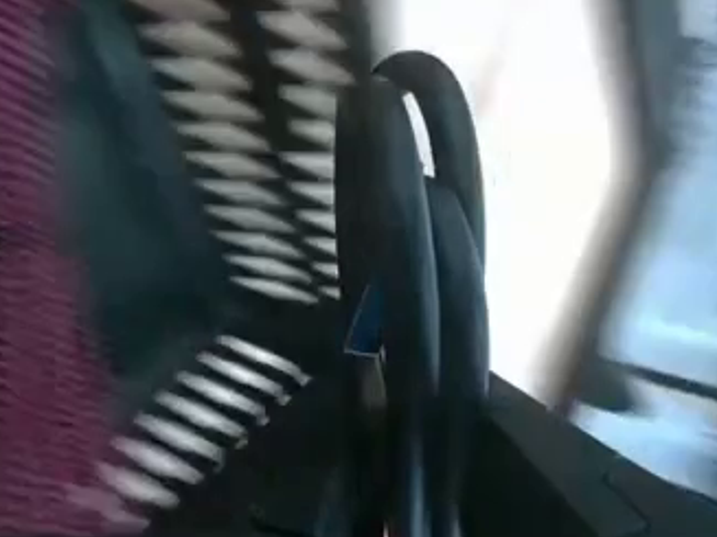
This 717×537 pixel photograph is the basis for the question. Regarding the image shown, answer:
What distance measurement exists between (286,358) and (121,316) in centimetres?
5.3

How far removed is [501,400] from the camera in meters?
0.091

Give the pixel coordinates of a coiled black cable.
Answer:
(406,266)

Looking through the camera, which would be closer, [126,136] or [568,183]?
[126,136]

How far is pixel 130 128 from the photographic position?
14.0 cm

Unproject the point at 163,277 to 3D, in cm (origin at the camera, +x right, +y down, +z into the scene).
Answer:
(-4.3, 0.2, 15.4)

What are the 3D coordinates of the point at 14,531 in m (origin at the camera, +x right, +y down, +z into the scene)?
(-0.067, 0.051, 0.136)

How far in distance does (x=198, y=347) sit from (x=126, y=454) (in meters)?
0.029

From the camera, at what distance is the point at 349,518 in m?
0.089

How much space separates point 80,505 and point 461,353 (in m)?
0.101

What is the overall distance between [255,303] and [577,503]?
122mm

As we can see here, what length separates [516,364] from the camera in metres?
0.338

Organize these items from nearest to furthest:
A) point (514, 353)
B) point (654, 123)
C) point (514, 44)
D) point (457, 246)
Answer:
point (457, 246)
point (514, 44)
point (514, 353)
point (654, 123)

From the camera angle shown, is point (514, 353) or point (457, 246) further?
point (514, 353)

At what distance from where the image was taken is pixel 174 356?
0.528 ft

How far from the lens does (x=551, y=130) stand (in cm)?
32.0

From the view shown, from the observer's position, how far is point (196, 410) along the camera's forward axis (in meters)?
0.169

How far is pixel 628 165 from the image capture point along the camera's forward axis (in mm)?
417
